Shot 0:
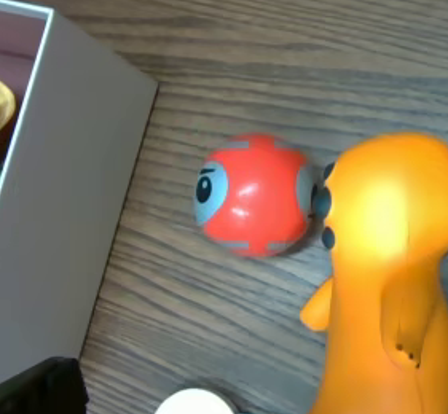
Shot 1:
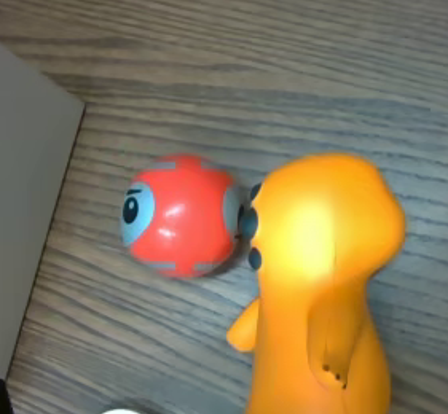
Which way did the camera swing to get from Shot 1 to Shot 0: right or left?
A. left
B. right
A

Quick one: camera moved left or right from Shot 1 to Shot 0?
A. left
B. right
A

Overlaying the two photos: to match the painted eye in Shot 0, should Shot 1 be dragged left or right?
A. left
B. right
B

